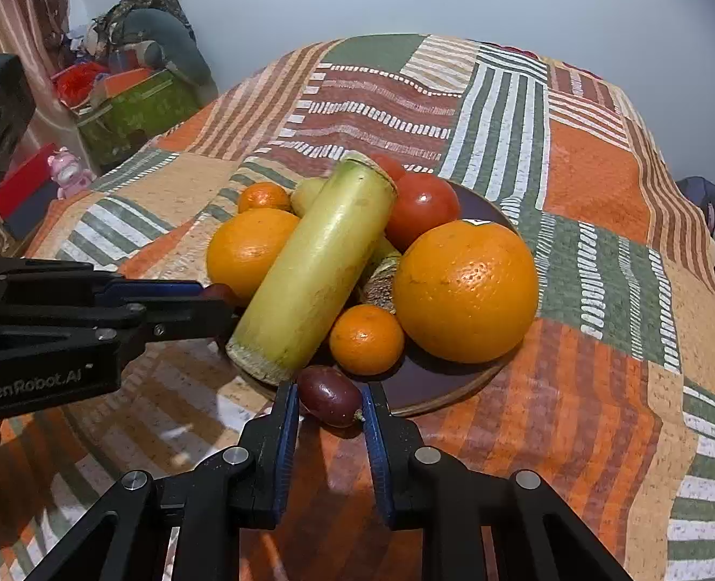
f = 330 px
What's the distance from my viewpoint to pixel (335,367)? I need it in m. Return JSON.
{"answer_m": 0.15}
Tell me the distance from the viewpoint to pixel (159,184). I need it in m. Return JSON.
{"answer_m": 0.31}
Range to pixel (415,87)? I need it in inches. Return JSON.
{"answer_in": 14}
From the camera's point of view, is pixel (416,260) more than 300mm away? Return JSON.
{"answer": false}
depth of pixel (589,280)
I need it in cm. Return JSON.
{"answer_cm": 18}
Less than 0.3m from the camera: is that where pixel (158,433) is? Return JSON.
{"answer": true}
